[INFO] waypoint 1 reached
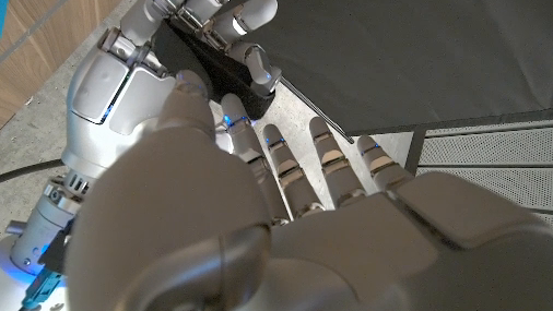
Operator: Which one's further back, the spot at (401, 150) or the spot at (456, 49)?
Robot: the spot at (401, 150)
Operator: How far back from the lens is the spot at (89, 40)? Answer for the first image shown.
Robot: approximately 67.0 cm
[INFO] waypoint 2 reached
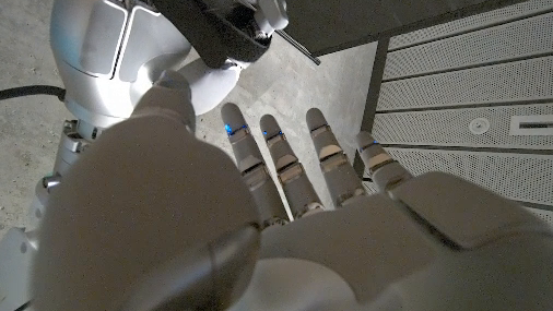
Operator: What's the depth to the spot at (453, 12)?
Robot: approximately 61.1 cm
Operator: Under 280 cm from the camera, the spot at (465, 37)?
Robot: yep
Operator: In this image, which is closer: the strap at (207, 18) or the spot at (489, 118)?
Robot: the strap at (207, 18)
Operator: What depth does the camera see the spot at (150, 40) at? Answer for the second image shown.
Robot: approximately 18.0 cm
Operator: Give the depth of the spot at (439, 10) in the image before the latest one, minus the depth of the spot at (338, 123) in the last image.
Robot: -92.5 cm
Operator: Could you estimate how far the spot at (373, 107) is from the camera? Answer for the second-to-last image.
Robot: approximately 80.0 cm
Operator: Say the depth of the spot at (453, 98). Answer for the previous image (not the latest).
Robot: approximately 61.1 cm
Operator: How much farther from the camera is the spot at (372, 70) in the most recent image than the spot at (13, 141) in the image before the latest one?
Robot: 96.6 cm
